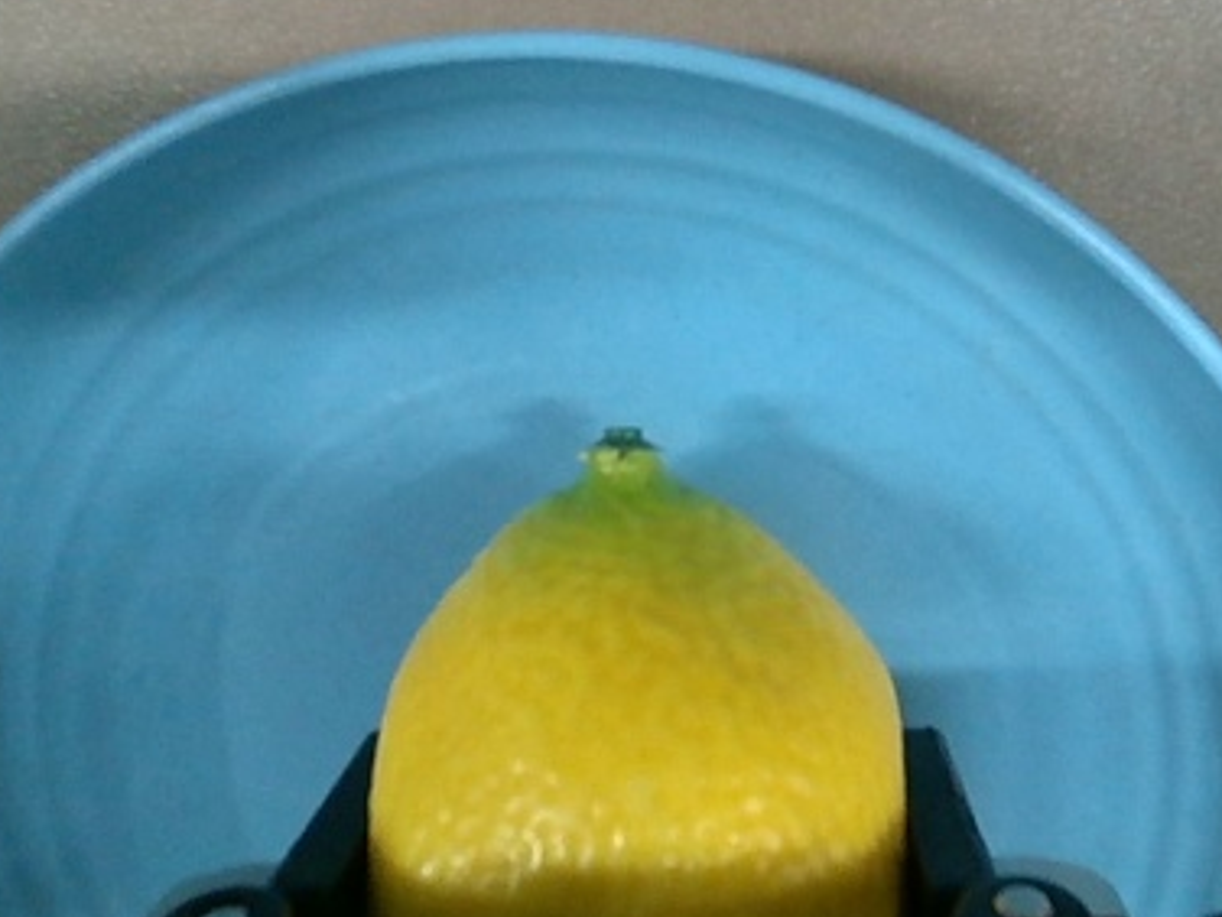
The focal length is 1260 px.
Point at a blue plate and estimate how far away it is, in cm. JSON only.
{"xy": [157, 492], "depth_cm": 15.9}
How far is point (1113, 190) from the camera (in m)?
0.157
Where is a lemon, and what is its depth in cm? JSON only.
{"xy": [641, 769], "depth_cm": 11.4}
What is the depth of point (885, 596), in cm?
15.9
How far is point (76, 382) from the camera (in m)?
0.153
